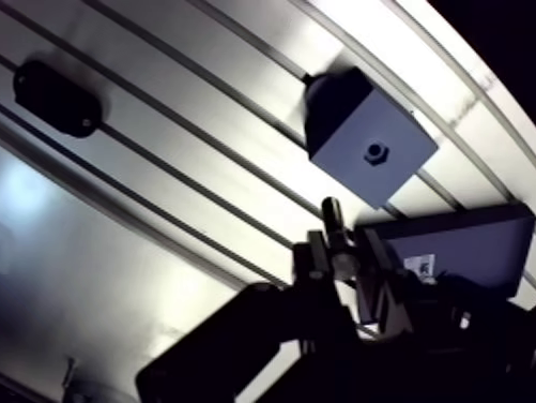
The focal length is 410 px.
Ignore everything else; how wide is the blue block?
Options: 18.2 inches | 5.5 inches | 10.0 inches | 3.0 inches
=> 3.0 inches
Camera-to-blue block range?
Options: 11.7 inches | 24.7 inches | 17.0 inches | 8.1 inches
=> 11.7 inches
